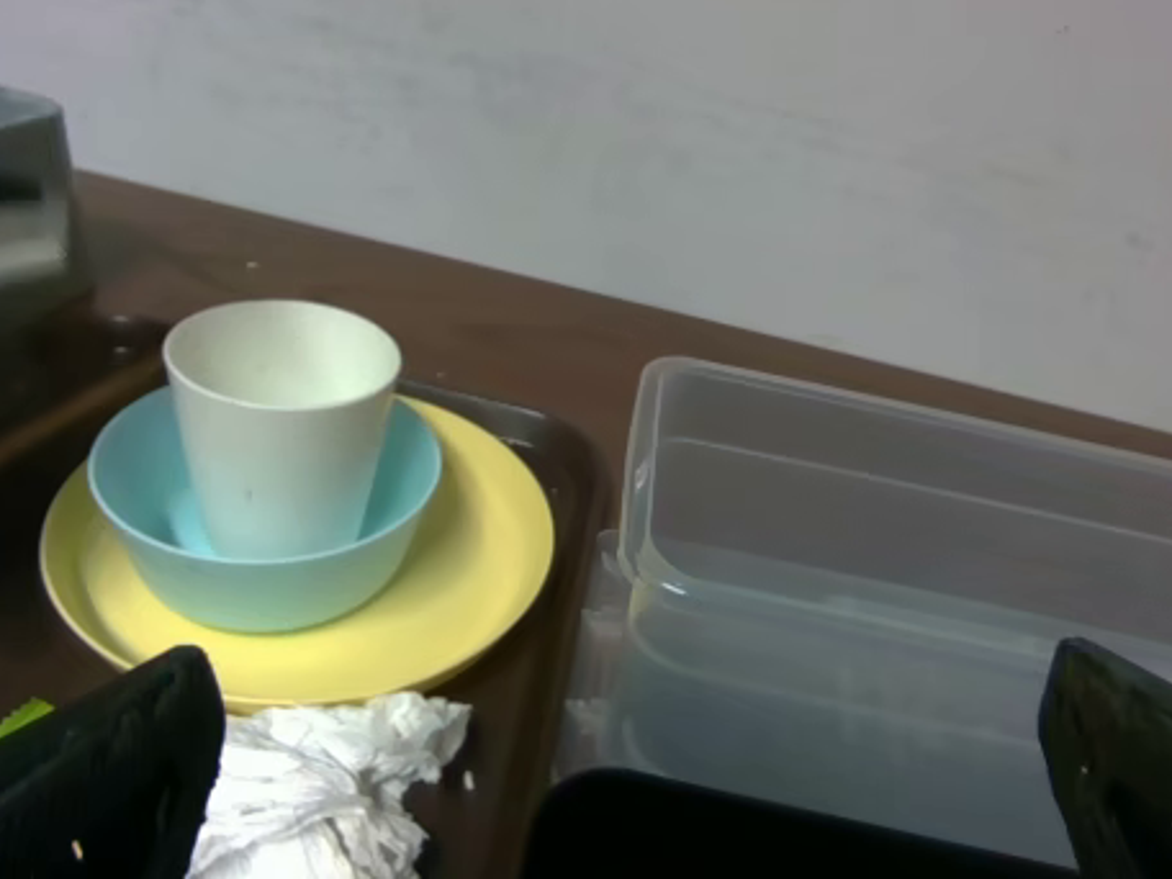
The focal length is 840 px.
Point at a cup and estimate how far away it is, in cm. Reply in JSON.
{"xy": [281, 366], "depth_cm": 30.5}
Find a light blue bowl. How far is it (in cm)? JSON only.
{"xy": [237, 594], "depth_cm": 27.5}
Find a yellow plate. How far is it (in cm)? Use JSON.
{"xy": [397, 646], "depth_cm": 29.0}
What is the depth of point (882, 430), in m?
0.323
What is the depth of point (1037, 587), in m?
0.365
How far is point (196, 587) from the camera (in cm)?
27.5
